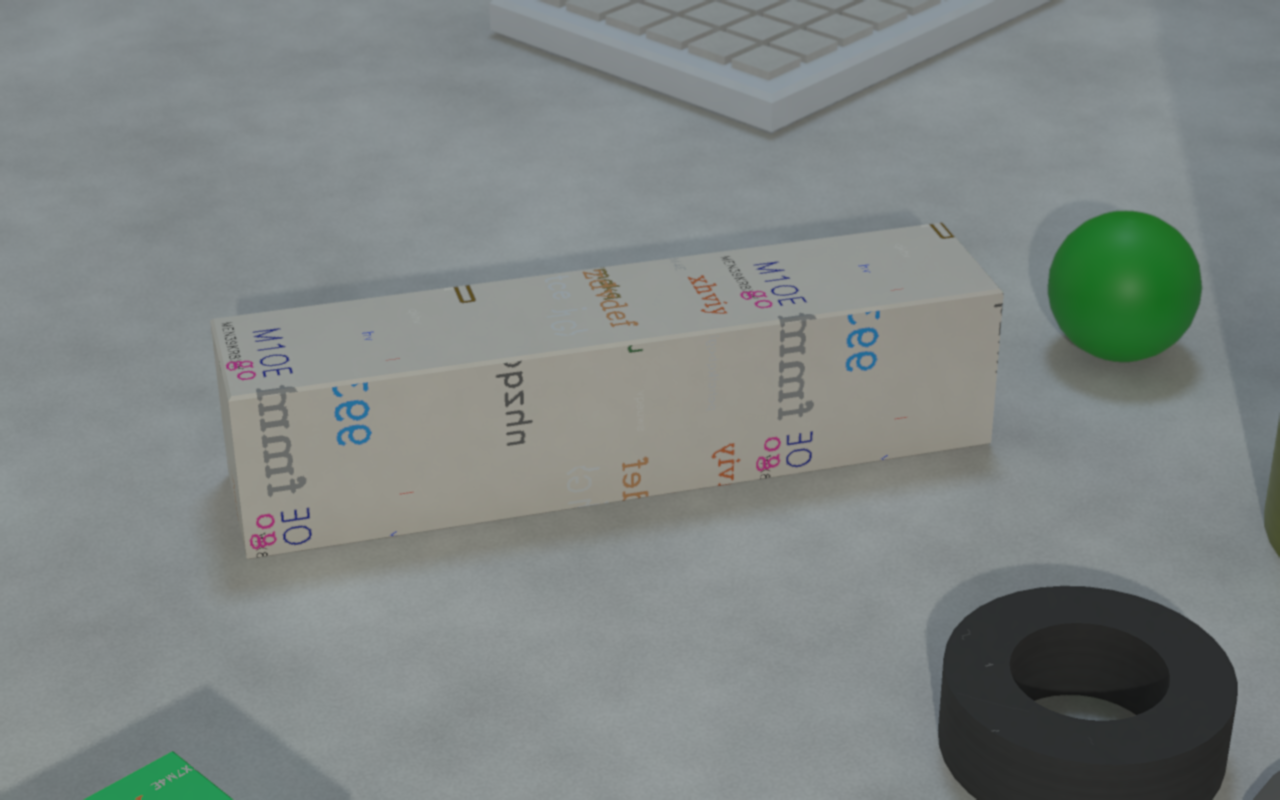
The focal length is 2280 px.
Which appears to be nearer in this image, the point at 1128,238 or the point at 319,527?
the point at 319,527

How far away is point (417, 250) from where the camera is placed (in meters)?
0.66

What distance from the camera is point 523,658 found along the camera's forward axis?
0.50 meters

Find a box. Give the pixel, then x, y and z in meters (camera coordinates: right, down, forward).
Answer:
[602, 385], at (-0.009, -0.003, 0.530)

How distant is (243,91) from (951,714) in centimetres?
40.1

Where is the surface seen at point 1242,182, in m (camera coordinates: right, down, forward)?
(0.185, -0.067, 0.698)

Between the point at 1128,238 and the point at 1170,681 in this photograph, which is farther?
the point at 1128,238

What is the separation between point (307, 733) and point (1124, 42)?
0.44 meters

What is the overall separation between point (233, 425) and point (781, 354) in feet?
0.42

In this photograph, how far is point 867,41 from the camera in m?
0.76

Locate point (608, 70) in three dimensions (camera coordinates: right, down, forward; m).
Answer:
(-0.011, -0.111, 0.770)

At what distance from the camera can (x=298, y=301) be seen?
63.7cm

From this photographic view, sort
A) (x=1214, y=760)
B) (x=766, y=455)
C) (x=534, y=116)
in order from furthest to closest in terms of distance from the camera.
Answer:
(x=534, y=116)
(x=766, y=455)
(x=1214, y=760)

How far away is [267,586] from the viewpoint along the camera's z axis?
0.52 meters

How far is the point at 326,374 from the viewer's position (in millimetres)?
514

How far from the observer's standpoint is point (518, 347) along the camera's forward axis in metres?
0.52

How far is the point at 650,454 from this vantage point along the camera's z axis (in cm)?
54.3

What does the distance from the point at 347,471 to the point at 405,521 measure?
2.0cm
